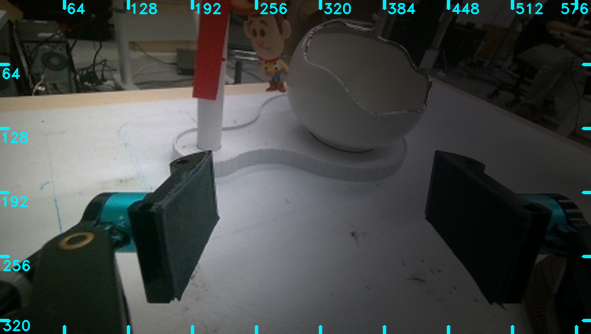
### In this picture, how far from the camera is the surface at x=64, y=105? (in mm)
~289 millimetres

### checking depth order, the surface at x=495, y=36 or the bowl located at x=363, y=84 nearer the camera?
The bowl located at x=363, y=84

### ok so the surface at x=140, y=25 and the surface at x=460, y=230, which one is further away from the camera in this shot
The surface at x=140, y=25

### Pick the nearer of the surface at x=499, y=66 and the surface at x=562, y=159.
The surface at x=562, y=159

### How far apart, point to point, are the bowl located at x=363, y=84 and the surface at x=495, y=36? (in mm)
~4578 millimetres

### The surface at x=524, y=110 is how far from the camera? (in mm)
~2963 millimetres

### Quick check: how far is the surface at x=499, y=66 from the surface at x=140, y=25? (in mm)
~4062 millimetres

